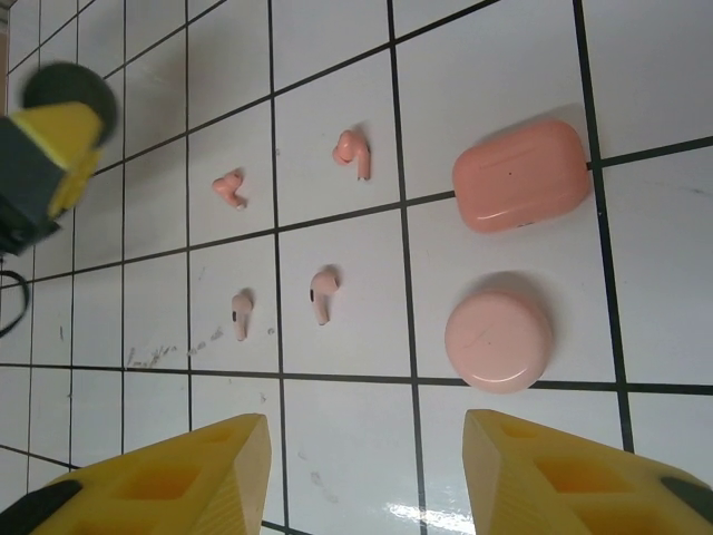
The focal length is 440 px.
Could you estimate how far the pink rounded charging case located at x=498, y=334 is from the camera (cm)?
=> 20.2 cm
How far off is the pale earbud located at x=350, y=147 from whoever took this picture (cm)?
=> 26.5 cm
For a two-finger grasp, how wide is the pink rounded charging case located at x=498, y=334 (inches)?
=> 1.9 in
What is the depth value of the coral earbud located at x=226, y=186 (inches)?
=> 12.9 in
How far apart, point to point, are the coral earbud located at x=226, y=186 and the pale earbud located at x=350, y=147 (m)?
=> 0.112 m
